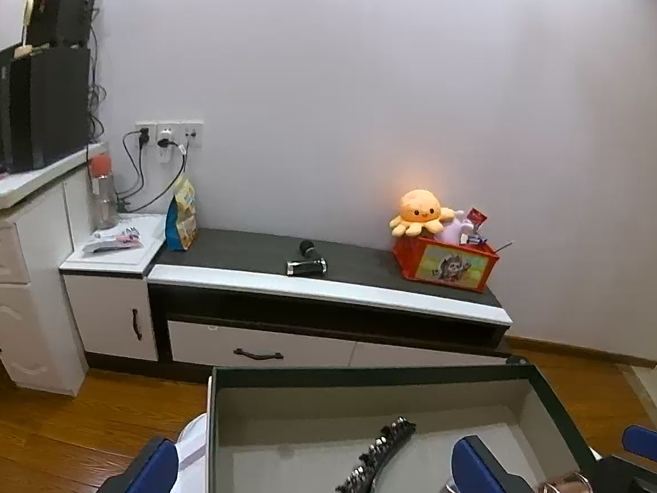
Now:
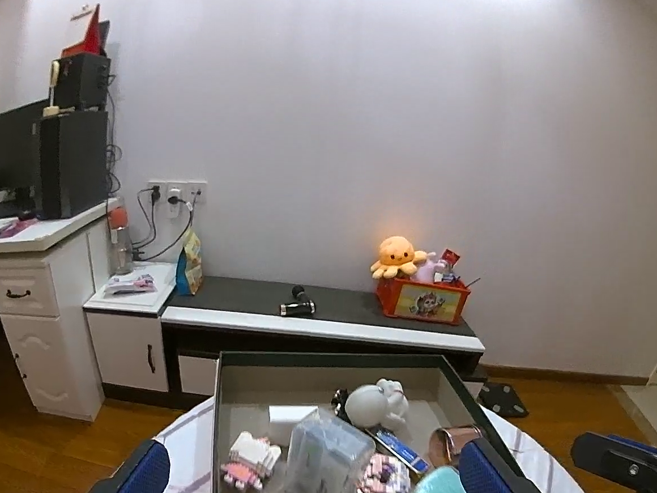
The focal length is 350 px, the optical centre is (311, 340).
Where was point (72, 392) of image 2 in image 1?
[50, 365]
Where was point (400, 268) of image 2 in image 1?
[424, 226]
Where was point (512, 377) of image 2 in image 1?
[527, 349]
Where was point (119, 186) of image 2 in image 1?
[103, 130]
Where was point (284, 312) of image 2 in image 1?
[291, 271]
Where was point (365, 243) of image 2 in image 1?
[380, 196]
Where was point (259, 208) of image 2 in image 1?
[262, 152]
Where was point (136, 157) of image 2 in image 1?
[122, 98]
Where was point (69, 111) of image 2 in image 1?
[43, 49]
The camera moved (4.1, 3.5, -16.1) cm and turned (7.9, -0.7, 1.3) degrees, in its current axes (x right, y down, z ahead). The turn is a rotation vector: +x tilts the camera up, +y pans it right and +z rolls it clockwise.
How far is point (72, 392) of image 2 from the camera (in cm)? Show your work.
Same point in image 1: (50, 365)
Lens distortion: too large to triangulate
Depth by eye ≈ 105.0 cm
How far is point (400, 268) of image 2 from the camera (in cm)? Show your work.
Same point in image 1: (424, 226)
Lens distortion: too large to triangulate
Depth by eye ≈ 123.4 cm
